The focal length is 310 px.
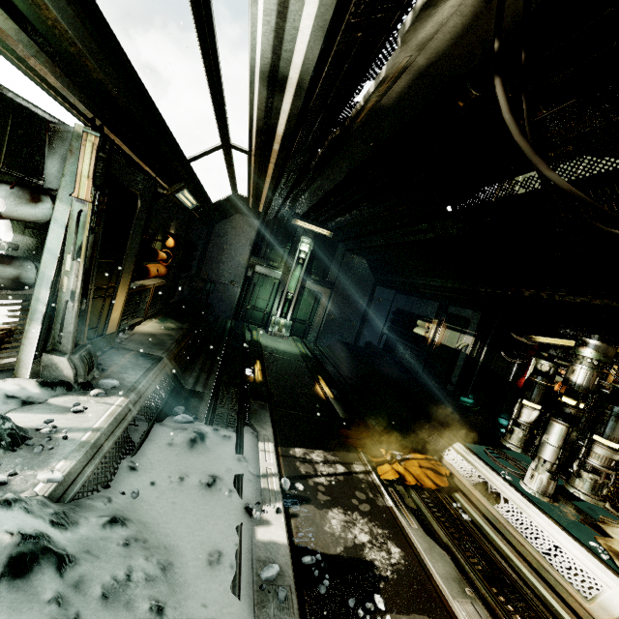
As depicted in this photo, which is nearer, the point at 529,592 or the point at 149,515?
the point at 149,515

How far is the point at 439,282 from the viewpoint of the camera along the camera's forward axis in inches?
339

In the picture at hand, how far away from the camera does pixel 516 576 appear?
3428 mm

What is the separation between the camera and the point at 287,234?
1229 centimetres

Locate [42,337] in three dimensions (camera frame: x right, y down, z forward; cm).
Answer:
(-288, 30, 333)

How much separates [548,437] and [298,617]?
426 cm

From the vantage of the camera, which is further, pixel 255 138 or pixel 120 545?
pixel 255 138

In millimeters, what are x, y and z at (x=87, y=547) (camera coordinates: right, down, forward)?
(-1410, 1514, 1966)

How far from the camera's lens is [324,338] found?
1320 centimetres

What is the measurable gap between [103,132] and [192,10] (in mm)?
1445

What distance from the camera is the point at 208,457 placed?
367cm

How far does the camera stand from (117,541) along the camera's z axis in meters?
2.14

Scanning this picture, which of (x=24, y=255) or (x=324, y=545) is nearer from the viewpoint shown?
(x=324, y=545)

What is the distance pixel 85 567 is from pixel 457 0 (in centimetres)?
452

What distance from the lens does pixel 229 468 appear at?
3.60 meters

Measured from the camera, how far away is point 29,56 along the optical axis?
6.56 ft

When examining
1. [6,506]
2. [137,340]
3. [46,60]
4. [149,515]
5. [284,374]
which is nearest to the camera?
[6,506]

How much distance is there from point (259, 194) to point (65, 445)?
21.2 ft

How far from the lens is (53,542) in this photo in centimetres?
180

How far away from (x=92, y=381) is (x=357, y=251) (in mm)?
9721

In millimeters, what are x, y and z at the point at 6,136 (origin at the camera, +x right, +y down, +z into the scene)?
(-2782, -1584, 2840)

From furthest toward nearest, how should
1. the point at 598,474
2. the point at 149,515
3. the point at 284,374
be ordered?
the point at 284,374, the point at 598,474, the point at 149,515

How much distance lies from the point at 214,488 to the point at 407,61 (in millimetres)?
4609
